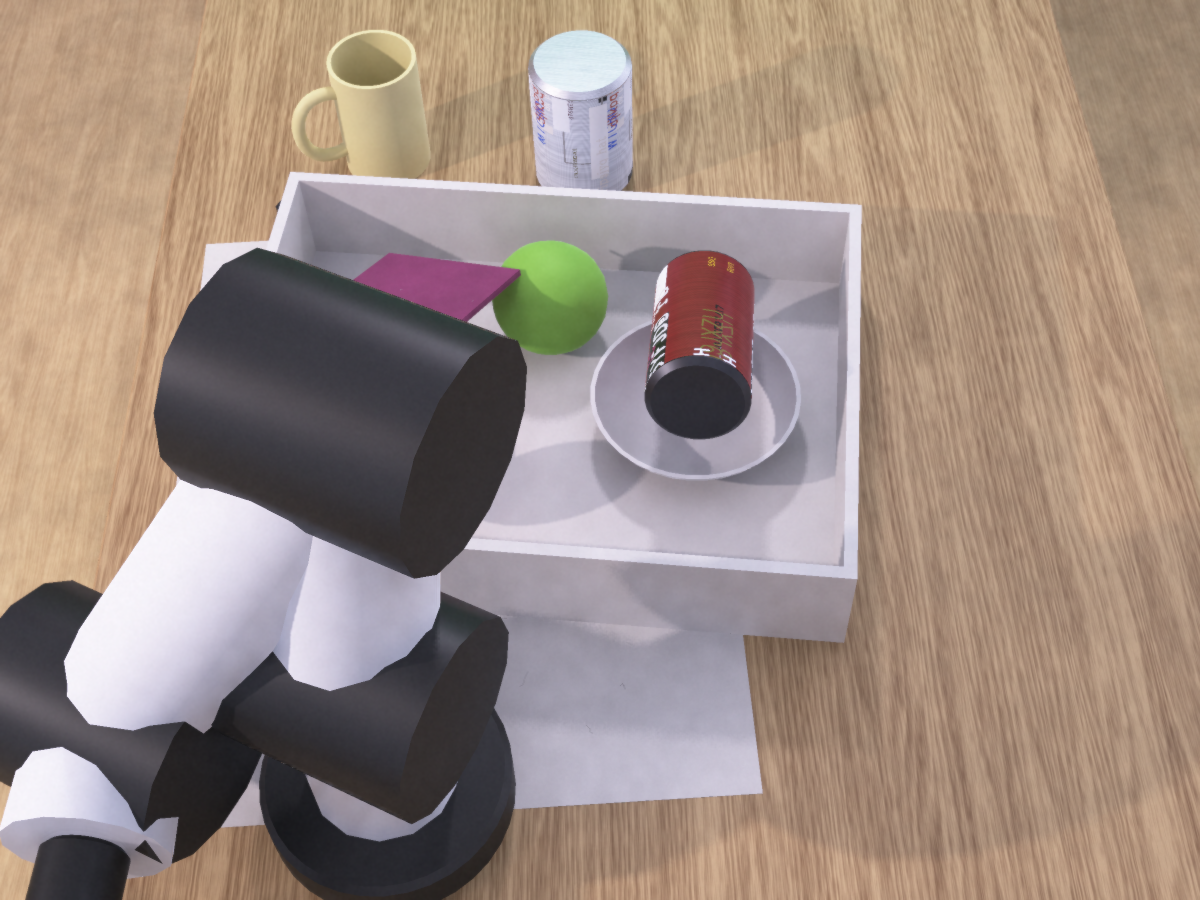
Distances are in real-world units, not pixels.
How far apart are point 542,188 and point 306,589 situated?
0.476 metres

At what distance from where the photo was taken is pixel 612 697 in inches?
37.09

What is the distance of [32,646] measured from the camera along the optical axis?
0.779 metres

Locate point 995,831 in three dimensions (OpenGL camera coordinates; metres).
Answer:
(0.224, -0.216, -0.887)

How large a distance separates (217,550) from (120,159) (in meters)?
1.726

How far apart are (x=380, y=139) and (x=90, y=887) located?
2.003ft

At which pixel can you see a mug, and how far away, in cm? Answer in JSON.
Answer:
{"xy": [372, 112], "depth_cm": 114.1}

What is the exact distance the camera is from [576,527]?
1.011 metres

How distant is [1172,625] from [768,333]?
1.088 ft

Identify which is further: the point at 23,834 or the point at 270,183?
the point at 270,183

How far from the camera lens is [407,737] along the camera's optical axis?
2.361 ft

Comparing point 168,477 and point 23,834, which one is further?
point 168,477

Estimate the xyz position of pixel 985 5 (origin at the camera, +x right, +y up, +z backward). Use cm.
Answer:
(32.2, 37.2, -131.0)

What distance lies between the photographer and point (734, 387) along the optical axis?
37.42 inches

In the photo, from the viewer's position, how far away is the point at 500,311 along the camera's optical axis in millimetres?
1055

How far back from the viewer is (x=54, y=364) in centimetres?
203.5

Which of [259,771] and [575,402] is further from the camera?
[575,402]

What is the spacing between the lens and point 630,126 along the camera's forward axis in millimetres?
1153
